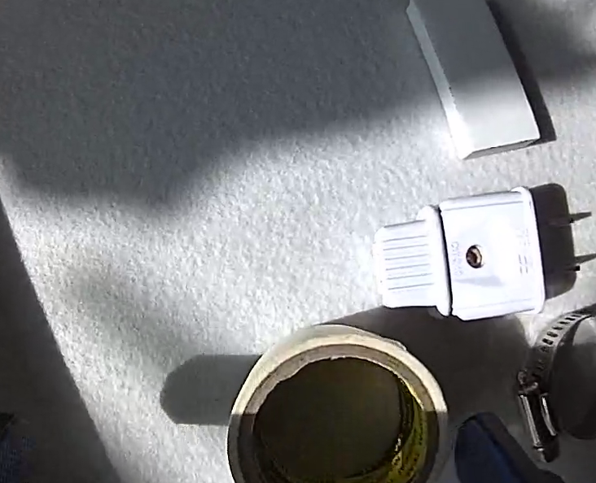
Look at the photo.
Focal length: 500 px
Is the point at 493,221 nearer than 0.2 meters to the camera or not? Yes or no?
Yes.
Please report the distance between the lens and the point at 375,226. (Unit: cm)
Approximately 13.3 centimeters.
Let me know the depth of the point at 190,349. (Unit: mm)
Approximately 129 millimeters.
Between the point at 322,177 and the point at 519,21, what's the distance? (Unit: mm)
Approximately 86 millimeters.
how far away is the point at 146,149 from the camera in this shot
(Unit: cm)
Approximately 13.4 centimeters.
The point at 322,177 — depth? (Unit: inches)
Approximately 5.3 inches.
